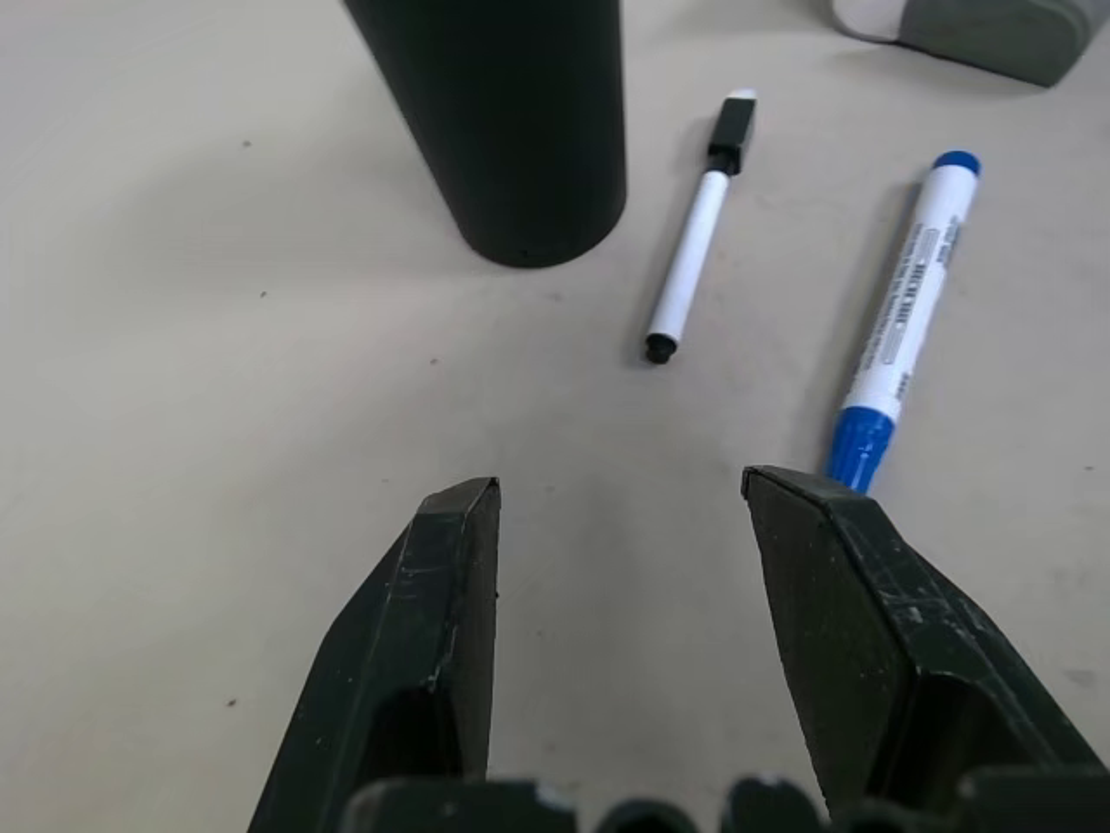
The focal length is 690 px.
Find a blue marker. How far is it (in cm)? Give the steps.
Position in the image: (873, 406)
Edges: (881, 311), (927, 327)
Span in the image = sqrt((927 - 881)^2 + (327 - 311)^2) = 49 px
Real span ≈ 1.1 cm
Depth = focal length * real span / span in the image = 690 * 1.1 / 49 = 15.5 cm
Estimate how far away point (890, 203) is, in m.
0.180
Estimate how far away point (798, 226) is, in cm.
18.1
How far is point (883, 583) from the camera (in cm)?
6.8
